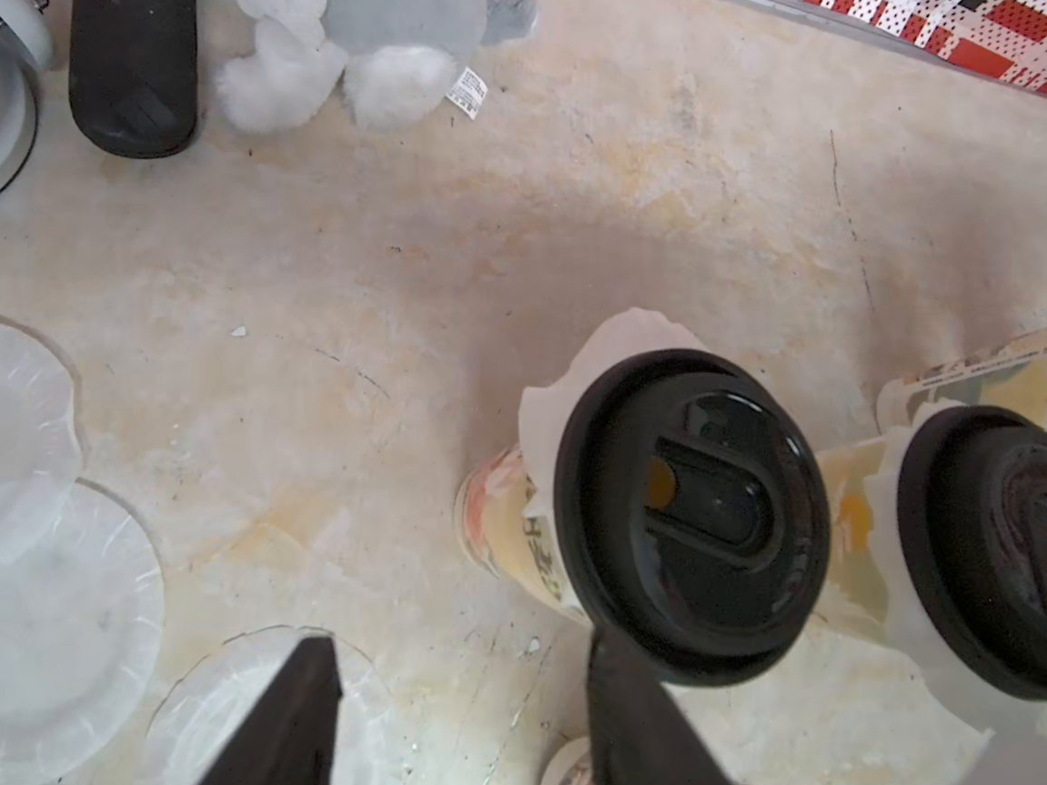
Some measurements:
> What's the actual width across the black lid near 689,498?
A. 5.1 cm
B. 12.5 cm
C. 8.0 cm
C
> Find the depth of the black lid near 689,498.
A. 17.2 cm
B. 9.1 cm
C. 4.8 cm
A
